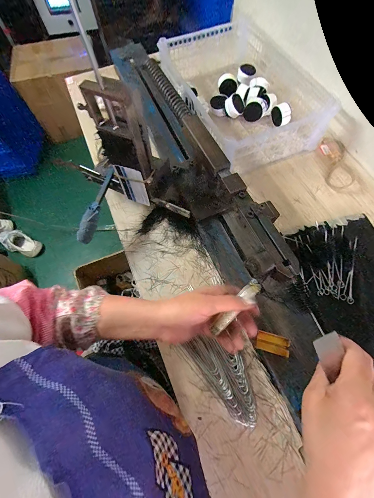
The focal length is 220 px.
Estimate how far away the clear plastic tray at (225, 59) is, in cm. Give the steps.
Endpoints: (210, 28), (298, 154)
Physical size ~ 39.4 cm
Apparent size = sqrt((298 - 210)**2 + (154 - 28)**2) = 154 px
Distance = focal length * physical size / apparent size = 220 * 39.4 / 154 = 56.3 cm
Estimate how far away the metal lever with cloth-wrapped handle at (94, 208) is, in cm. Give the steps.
Endpoints: (110, 166), (84, 244)
Physical size ~ 16.0 cm
Apparent size = sqrt((110 - 84)**2 + (244 - 166)**2) = 82 px
Distance = focal length * physical size / apparent size = 220 * 16.0 / 82 = 42.9 cm
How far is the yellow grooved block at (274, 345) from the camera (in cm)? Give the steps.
Endpoints: (255, 339), (289, 350)
Physical size ~ 5.8 cm
Apparent size = sqrt((289 - 255)**2 + (350 - 339)**2) = 36 px
Distance = focal length * physical size / apparent size = 220 * 5.8 / 36 = 35.4 cm
